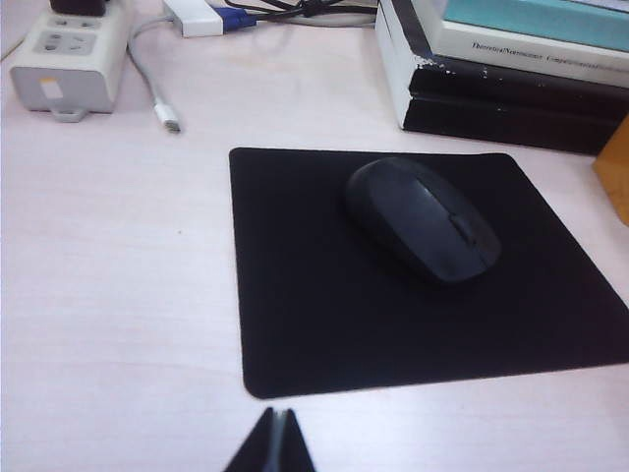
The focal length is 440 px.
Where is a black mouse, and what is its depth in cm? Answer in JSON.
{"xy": [423, 218], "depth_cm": 23.8}
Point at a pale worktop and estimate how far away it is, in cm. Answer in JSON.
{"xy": [108, 295], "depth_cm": 21.2}
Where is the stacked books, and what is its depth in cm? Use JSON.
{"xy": [511, 69], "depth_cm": 35.9}
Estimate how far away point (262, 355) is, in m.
0.200
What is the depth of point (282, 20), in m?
0.474
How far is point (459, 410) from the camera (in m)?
0.198
